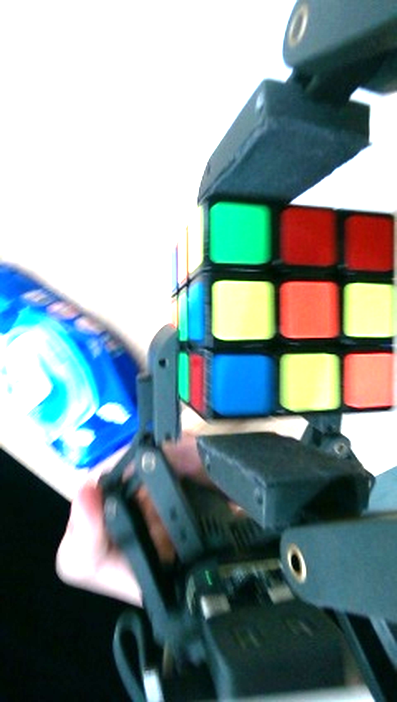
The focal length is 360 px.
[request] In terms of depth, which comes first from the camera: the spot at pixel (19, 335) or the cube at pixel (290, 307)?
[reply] cube at pixel (290, 307)
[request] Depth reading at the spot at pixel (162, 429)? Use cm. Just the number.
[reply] 12.6
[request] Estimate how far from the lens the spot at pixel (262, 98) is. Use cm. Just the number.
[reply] 6.2
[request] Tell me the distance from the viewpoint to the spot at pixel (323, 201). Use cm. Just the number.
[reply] 18.5
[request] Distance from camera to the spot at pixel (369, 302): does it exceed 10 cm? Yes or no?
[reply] no
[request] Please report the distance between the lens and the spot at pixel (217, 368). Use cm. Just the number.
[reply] 7.8
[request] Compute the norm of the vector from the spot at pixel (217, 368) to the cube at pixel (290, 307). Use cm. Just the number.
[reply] 2.2
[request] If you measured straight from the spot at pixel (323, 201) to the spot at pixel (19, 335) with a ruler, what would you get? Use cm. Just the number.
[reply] 25.5
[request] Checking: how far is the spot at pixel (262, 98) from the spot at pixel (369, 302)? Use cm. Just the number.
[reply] 5.0
